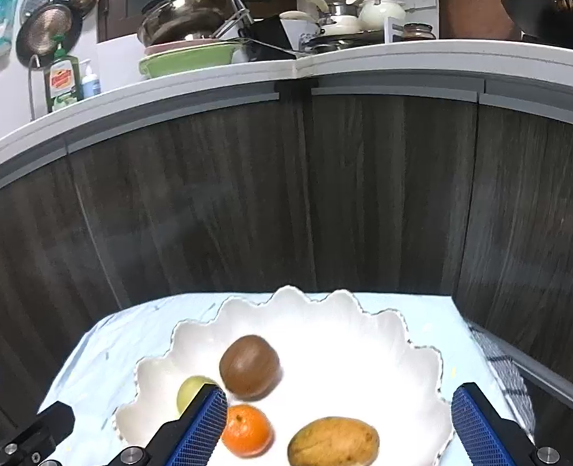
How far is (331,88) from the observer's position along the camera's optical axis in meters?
0.540

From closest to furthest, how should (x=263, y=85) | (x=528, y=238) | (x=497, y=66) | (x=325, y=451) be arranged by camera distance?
1. (x=325, y=451)
2. (x=497, y=66)
3. (x=528, y=238)
4. (x=263, y=85)

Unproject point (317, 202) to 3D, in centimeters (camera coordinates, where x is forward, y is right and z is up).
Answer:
(68.6, 6.3, 6.3)

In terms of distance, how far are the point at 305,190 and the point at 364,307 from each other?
355 millimetres

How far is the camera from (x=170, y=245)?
0.587 m

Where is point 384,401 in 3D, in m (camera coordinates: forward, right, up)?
(0.260, 0.087, -0.151)

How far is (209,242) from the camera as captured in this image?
0.629 metres

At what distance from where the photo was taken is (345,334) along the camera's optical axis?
318 mm

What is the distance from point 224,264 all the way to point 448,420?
0.536 meters

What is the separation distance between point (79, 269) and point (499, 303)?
66.4cm

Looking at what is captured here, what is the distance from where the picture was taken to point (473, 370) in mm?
278

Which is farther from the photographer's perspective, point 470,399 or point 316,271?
point 316,271

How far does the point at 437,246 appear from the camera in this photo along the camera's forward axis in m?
0.439

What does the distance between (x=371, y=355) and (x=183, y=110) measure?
1.583 feet

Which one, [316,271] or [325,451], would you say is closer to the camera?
[325,451]

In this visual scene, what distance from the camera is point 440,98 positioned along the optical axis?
1.195 ft

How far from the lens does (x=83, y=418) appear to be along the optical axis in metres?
0.288

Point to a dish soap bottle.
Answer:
(62, 80)
